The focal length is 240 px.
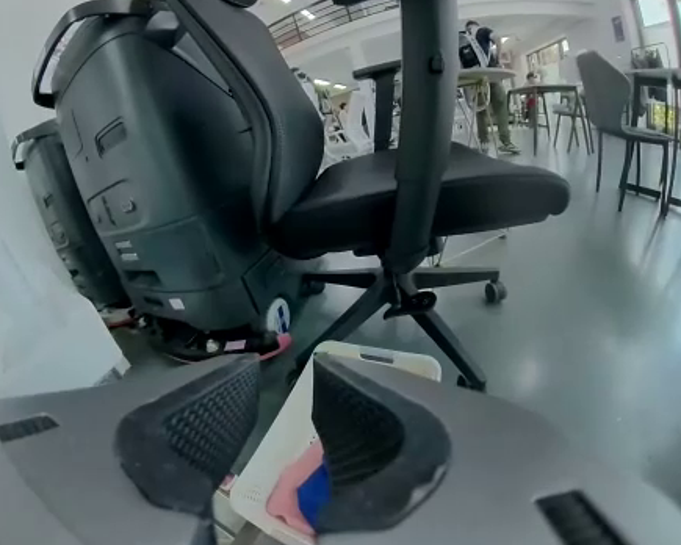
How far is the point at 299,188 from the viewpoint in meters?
0.40

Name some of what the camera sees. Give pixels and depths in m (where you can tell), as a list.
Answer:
- black office chair [410, 149]: 0.238 m
- basket [373, 360]

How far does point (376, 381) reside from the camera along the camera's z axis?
0.09 metres

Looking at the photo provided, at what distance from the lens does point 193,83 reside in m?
0.38

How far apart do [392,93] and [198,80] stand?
1.869 ft

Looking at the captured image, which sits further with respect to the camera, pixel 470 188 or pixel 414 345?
pixel 414 345

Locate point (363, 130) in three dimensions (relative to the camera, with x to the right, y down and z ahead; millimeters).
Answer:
(274, -1343, 2064)

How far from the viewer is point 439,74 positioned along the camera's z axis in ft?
0.59

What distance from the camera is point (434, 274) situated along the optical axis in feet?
2.20

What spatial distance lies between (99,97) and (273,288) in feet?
2.24

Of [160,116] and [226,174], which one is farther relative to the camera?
[226,174]

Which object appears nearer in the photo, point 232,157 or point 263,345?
point 232,157

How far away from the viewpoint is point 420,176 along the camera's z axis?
25.0cm

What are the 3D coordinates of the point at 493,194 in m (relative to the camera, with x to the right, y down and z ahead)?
(0.211, -0.097, 0.295)

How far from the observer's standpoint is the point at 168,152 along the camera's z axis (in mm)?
371

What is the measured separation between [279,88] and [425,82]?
0.27m

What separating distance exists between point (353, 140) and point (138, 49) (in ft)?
6.45

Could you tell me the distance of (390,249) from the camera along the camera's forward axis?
0.33 metres
